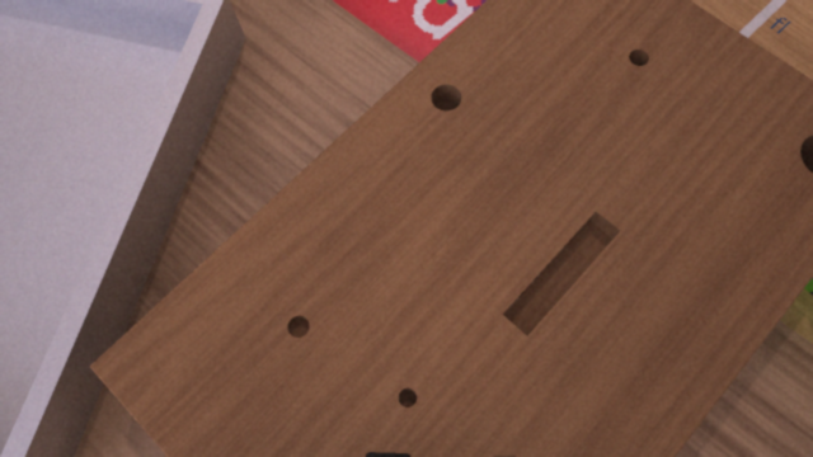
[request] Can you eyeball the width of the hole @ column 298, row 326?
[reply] 0.6 cm
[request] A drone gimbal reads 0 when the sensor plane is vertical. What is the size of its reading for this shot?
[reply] 70 deg
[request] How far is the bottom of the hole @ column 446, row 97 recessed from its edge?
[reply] 0.9 cm
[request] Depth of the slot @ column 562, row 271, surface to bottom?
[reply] 0.7 cm
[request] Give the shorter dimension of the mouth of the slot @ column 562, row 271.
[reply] 0.8 cm
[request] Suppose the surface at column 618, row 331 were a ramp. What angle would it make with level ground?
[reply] 0 deg
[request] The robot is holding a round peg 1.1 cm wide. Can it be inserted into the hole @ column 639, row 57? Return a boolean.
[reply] false
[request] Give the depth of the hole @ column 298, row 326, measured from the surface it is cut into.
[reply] 0.4 cm
